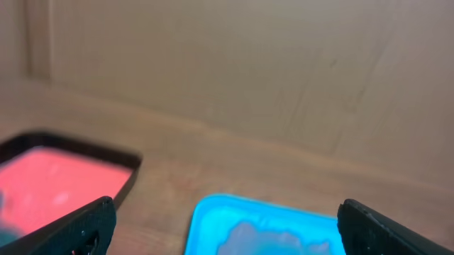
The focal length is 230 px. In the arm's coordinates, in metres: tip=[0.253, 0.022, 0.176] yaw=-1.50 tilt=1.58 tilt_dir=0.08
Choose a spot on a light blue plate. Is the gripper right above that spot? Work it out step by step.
Light blue plate: pixel (242, 226)
Where the gripper would land: below the image
Error right in the image: about 0.073 m
Error up in the image: about 0.171 m
Image right, in the arm's axes = (cos(yaw), sin(yaw)) = (cos(-1.50), sin(-1.50)) = (0.071, -0.997)
Image up, in the arm's axes = (-sin(yaw), cos(yaw)) = (0.997, 0.071)
Move = error right * image right + error up * image up = 0.073 * (0.071, -0.997) + 0.171 * (0.997, 0.071) = (0.176, -0.061) m
Goal = tip + move = (0.253, 0.022) + (0.176, -0.061) = (0.429, -0.039) m
Distance to move = sqrt(0.176^2 + (-0.061)^2) = 0.186 m
Lined up (within 0.02 m)? 0.186 >= 0.02, so no
